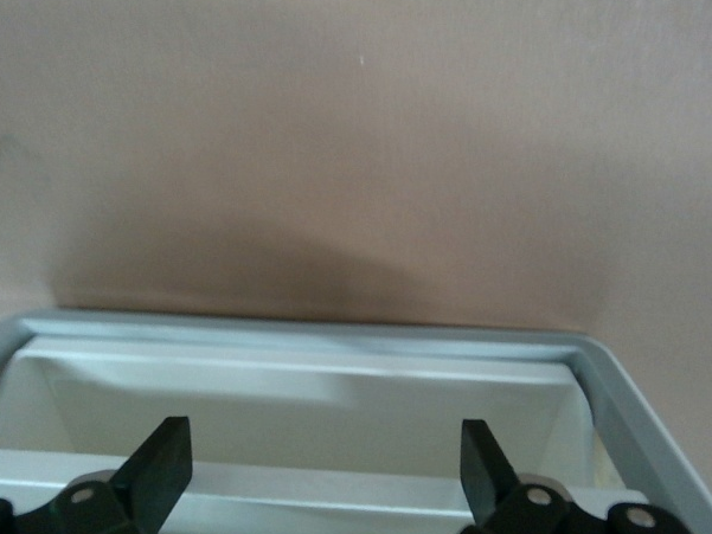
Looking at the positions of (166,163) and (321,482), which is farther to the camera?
(166,163)

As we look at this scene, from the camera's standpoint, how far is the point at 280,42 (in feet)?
0.539

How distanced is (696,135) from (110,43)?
0.219 m

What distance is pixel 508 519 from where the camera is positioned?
0.310 feet

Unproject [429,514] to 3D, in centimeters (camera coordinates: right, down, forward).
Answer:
(2.4, 8.0, 14.6)

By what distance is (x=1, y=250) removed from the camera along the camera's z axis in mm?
218

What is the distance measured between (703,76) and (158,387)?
25.2 centimetres

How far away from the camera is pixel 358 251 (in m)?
0.203

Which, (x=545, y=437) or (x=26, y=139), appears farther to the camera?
(x=545, y=437)

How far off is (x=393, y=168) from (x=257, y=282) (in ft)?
0.271

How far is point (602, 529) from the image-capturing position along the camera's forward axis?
101 millimetres

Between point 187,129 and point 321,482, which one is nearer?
point 321,482

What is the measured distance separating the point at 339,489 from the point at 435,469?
0.095m

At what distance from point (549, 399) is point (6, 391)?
0.239 metres

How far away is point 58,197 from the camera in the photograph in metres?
0.202

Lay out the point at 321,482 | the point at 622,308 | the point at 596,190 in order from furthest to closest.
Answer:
the point at 622,308
the point at 596,190
the point at 321,482

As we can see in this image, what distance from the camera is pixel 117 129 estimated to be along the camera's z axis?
18.5 centimetres

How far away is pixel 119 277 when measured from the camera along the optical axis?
220 mm

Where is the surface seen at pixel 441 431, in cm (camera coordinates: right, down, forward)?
(4.0, 7.8, 21.6)

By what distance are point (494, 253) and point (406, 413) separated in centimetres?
8.3

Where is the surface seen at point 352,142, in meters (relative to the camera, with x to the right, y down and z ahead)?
(-0.001, -0.049, 0.180)

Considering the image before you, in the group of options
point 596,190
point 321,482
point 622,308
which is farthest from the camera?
point 622,308

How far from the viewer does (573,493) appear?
14.6 cm
